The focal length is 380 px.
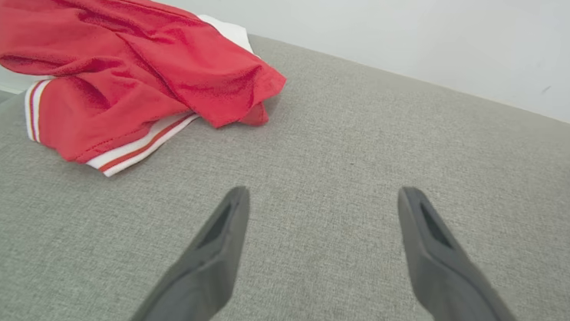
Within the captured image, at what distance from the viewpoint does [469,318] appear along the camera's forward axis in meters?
0.06

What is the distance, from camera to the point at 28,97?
0.856 feet

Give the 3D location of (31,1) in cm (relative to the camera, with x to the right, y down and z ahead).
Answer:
(-17.8, -11.2, 27.6)

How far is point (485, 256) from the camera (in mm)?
223

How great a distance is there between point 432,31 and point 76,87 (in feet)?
1.62

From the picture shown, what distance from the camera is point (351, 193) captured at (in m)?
0.25

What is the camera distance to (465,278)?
70mm

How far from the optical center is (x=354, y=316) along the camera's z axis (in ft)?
0.63

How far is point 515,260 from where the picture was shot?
0.736 ft

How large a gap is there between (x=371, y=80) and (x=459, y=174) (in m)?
0.17

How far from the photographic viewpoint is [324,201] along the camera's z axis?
0.796ft

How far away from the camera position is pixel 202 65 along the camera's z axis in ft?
0.98

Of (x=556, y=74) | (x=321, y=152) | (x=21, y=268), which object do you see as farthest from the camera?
(x=556, y=74)

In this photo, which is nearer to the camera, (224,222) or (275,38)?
(224,222)

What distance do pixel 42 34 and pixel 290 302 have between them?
0.782 ft

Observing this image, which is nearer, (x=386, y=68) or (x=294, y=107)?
(x=294, y=107)

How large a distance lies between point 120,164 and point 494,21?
548mm

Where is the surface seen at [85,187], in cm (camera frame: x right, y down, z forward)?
(-11.9, 1.6, 23.6)

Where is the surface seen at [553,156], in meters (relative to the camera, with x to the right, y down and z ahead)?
(0.252, -0.004, 0.331)

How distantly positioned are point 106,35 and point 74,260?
0.569 feet

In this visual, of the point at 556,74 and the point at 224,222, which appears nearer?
the point at 224,222

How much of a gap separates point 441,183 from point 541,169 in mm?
115

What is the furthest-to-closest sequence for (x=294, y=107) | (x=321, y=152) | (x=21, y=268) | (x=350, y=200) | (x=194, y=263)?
1. (x=294, y=107)
2. (x=321, y=152)
3. (x=350, y=200)
4. (x=21, y=268)
5. (x=194, y=263)
